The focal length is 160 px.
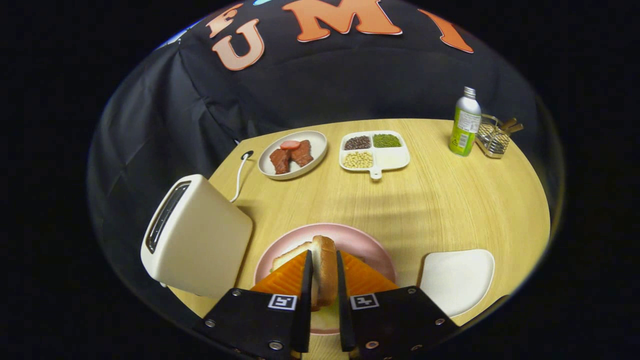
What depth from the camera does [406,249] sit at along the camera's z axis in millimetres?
193

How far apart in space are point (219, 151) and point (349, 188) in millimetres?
860

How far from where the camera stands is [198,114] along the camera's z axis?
0.610 m

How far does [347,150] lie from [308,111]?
1.310 feet

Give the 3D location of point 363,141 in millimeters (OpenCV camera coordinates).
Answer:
(100, -133, 393)

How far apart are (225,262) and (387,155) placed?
386 millimetres

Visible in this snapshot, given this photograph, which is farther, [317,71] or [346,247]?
[317,71]

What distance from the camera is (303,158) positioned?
0.390 metres

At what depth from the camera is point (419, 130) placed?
408 millimetres

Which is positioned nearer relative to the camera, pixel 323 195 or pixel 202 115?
pixel 323 195

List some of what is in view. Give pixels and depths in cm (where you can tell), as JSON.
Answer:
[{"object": "cream toaster", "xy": [197, 235], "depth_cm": 16.4}, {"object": "white tray", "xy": [457, 280]}, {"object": "wire holder", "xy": [494, 134]}, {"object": "green bottle", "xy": [465, 123]}, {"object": "pink plate", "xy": [367, 248], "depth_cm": 19.7}]

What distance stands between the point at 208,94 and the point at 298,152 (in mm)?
770

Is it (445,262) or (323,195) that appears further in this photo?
(323,195)

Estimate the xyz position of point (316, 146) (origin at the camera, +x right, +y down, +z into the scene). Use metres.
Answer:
(-0.021, -0.128, 0.437)

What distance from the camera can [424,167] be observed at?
296 mm

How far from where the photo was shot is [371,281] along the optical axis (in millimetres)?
84

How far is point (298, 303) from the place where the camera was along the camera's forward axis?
0.061 m

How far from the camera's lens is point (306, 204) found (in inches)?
11.93
